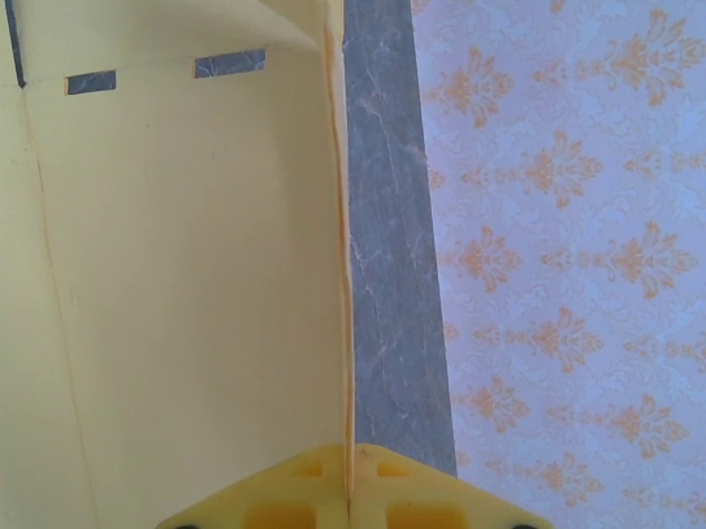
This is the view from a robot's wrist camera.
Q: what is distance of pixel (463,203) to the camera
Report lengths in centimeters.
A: 43.7 cm
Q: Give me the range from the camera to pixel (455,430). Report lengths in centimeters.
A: 51.1 cm
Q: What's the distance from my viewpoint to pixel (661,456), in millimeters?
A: 415 mm
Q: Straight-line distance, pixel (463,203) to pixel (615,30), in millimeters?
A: 163 mm
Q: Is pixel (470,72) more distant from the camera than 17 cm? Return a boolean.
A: True
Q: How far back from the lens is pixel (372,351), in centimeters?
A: 34.7 cm
